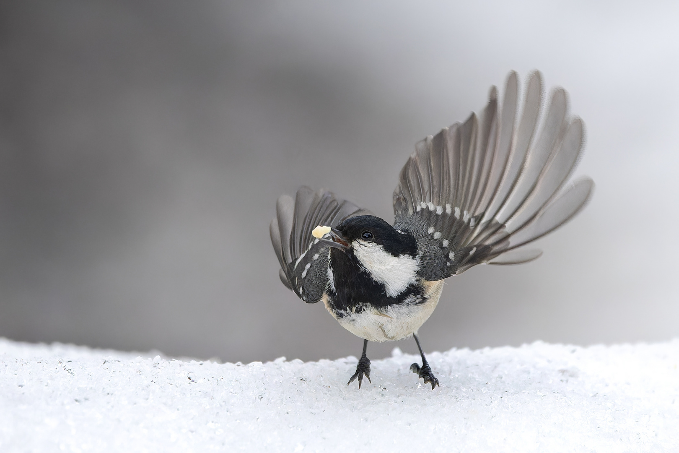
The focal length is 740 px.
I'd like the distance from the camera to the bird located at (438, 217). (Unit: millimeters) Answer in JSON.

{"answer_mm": 269}

